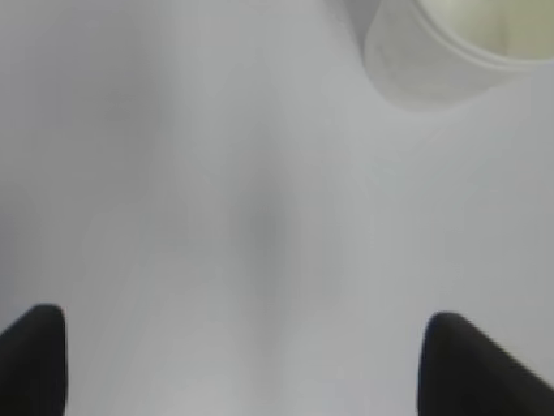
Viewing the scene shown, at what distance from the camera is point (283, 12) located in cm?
28.3

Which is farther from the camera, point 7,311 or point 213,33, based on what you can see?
point 213,33

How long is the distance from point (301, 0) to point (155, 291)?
0.469 ft

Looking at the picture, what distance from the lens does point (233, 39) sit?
0.278m

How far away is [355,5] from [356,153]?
0.068m

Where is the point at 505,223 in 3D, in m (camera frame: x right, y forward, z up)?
(0.097, 0.283, -0.006)

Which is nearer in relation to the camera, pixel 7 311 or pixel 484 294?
pixel 7 311

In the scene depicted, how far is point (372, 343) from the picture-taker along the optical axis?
26.9 cm

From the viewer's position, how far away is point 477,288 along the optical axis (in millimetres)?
277

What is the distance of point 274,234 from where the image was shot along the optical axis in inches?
10.60

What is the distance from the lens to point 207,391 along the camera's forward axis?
10.16 inches

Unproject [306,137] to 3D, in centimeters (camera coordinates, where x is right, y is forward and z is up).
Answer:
(1.3, 27.7, 3.0)

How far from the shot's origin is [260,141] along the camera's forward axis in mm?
274

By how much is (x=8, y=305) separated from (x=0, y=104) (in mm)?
83

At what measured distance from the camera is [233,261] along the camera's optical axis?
266 mm

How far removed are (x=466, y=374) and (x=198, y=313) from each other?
0.170 meters

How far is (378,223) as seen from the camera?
10.85 inches

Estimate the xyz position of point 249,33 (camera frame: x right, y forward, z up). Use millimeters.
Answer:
(-12, 280, 77)

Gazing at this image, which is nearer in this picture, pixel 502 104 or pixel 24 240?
pixel 24 240

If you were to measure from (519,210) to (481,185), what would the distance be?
1.9 centimetres

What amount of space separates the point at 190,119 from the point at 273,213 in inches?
2.10
